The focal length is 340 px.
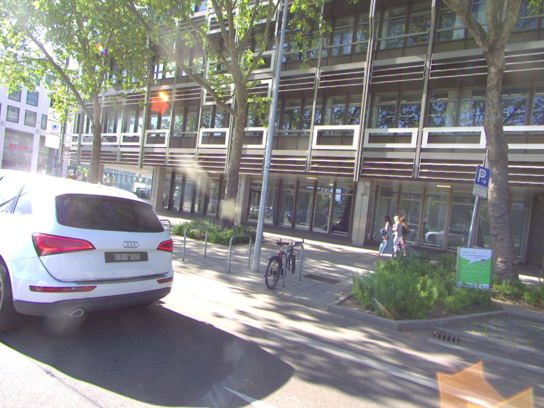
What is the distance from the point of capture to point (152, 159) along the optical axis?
22.7 metres

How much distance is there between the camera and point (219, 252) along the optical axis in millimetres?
10713

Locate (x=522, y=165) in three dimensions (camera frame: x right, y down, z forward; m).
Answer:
(9.81, -1.44, 13.30)

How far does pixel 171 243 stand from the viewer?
4244mm

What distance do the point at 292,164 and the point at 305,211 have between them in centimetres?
984

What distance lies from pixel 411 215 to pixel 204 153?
13561 mm

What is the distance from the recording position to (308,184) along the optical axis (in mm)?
22614

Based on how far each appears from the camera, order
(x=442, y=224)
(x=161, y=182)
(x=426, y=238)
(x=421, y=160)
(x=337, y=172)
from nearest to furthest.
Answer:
(x=421, y=160) → (x=337, y=172) → (x=442, y=224) → (x=426, y=238) → (x=161, y=182)

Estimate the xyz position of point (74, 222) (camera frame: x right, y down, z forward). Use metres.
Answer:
(-2.02, 0.18, 3.41)

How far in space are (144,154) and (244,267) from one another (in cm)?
1695

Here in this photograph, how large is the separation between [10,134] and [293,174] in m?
63.0

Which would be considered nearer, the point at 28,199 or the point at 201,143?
the point at 28,199

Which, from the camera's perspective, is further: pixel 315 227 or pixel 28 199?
pixel 315 227

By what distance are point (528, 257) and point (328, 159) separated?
1014 centimetres

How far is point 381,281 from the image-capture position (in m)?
6.40

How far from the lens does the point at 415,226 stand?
21.4 metres

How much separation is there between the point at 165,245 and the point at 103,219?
0.92 metres

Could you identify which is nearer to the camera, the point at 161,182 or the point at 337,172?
the point at 337,172

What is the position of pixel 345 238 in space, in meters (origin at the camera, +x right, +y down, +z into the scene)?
(4.18, 1.90, 19.06)

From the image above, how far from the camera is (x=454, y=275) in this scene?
854cm

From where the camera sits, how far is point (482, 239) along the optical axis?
54.3 feet

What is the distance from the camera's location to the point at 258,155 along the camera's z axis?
59.8 ft

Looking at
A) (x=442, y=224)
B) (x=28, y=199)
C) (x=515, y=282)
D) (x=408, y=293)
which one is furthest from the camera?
(x=442, y=224)
